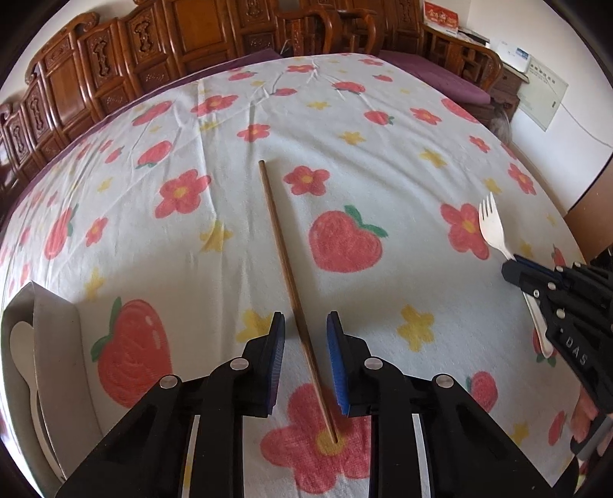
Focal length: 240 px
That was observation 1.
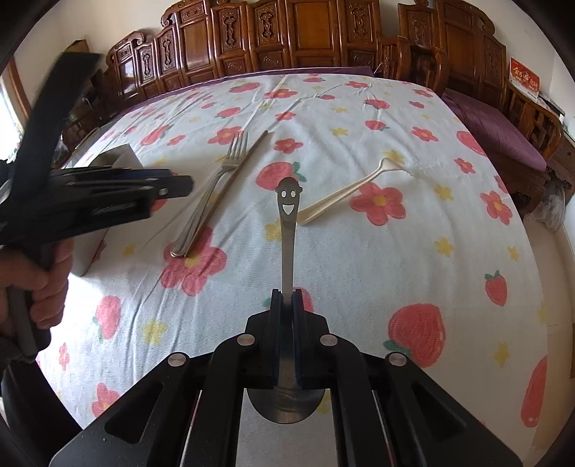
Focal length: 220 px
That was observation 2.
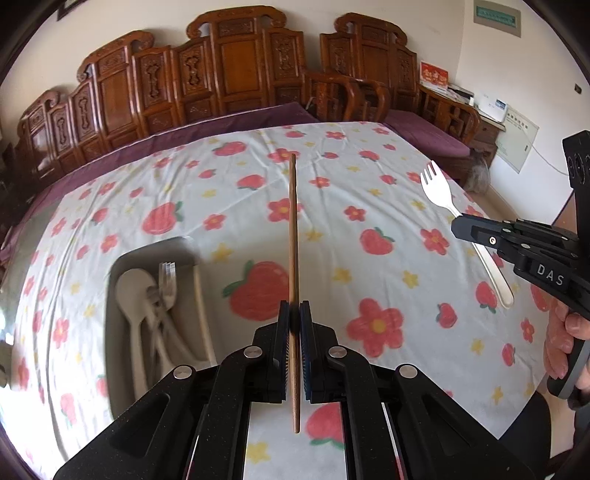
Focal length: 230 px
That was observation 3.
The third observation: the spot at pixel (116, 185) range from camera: 42.1 cm.
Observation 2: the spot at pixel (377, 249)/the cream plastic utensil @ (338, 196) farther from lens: The cream plastic utensil @ (338, 196).
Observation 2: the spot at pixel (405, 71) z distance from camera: 43.2 cm.
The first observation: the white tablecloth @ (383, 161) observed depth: 19.1 cm.
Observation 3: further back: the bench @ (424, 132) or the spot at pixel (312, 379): The bench @ (424, 132).
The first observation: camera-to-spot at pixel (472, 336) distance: 12.1 cm.
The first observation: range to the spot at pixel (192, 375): 11.6 cm.
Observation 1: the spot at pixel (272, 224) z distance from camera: 16.0 cm.
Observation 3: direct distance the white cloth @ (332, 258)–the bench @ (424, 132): 100.5 cm.
